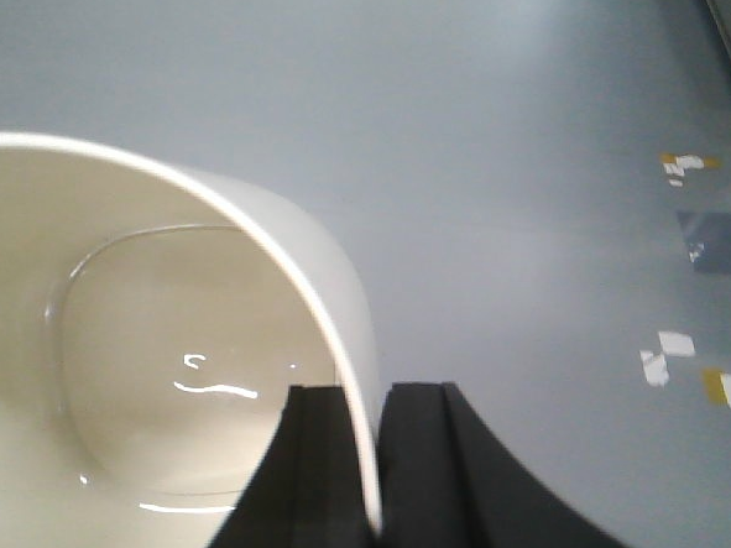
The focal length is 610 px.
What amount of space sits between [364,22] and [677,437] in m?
1.410

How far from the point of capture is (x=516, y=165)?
4.952 feet

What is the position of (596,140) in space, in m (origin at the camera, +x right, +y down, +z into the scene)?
(0.591, -0.342, 1.559)

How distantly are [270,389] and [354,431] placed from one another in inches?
3.60

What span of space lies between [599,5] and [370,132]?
915 millimetres

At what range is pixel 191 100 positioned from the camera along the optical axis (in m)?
1.642

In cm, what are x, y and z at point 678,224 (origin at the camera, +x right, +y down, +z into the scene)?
(71.7, -11.4, 140.3)

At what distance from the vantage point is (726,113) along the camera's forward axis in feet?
5.304

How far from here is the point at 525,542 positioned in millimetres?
69

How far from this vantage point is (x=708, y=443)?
1116 mm

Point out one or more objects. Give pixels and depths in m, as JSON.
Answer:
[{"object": "white bin", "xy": [161, 343], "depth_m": 0.182}]

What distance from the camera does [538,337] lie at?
1.238 meters

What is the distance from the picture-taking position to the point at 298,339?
179mm

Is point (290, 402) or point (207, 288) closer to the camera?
point (290, 402)

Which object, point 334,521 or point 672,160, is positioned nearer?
point 334,521

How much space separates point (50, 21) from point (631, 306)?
1.774 m

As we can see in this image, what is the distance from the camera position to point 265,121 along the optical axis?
159.8cm

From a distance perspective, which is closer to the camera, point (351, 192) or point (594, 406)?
point (594, 406)
